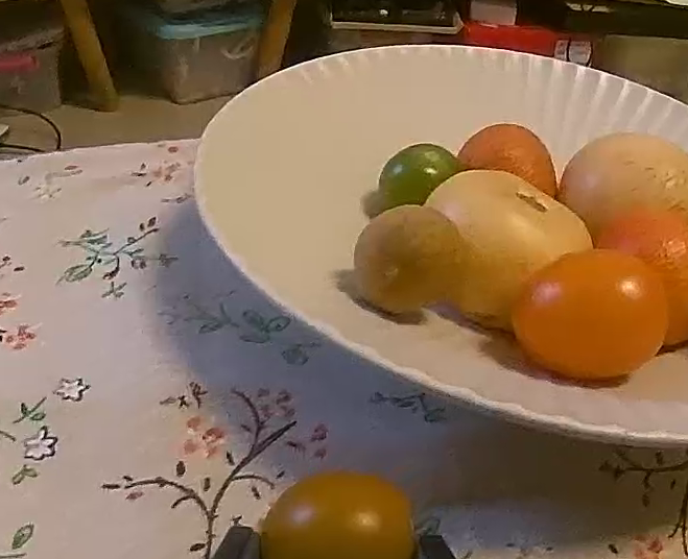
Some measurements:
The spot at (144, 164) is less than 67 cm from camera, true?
Yes.
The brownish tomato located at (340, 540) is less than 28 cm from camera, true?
Yes.
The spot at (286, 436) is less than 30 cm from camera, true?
Yes.
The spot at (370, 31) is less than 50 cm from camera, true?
No.
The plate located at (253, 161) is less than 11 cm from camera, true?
No.
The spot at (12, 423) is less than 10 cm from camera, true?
No.
